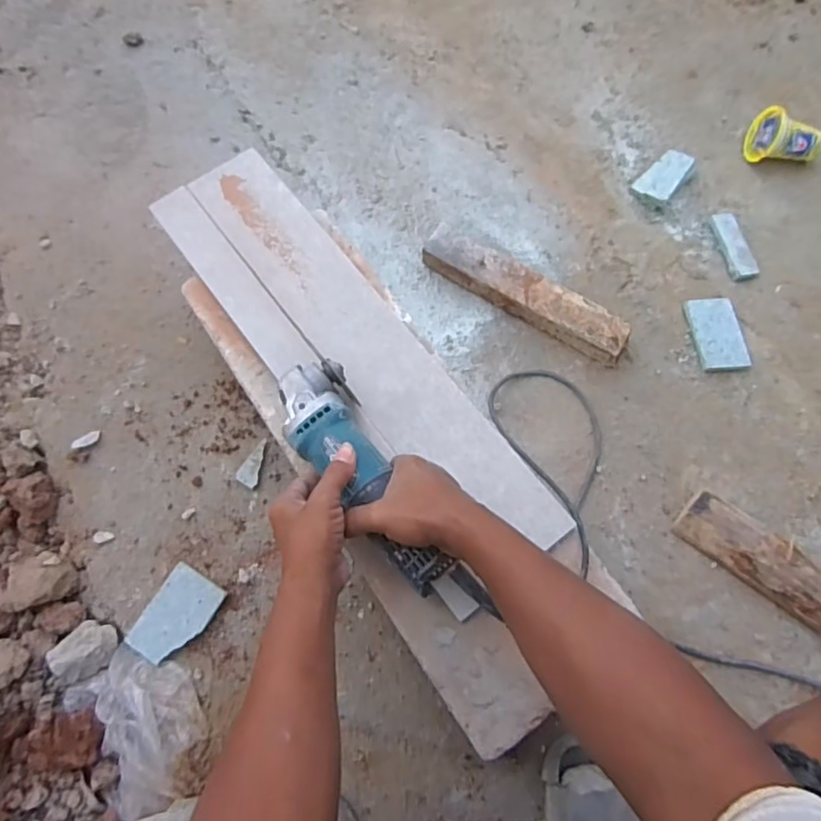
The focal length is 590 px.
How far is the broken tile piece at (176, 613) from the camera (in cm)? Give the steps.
Opposite edges: (206, 577), (146, 660)
Actual size ≈ 11.4 cm
Size in the image = √((206 - 146)² + (660 - 577)²) = 102 px
Depth = focal length · actual size / size in the image = 590 · 11.4 / 102 = 65.9 cm
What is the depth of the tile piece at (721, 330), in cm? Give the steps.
Opposite edges: (705, 298), (729, 371)
Actual size ≈ 9.8 cm
Size in the image = √((729 - 705)² + (371 - 298)²) = 77 px
Depth = focal length · actual size / size in the image = 590 · 9.8 / 77 = 75.1 cm
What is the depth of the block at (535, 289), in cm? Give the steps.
Opposite edges: (428, 239), (624, 348)
Actual size ≈ 29.3 cm
Size in the image = √((624 - 428)² + (348 - 239)²) = 224 px
Depth = focal length · actual size / size in the image = 590 · 29.3 / 224 = 77.2 cm
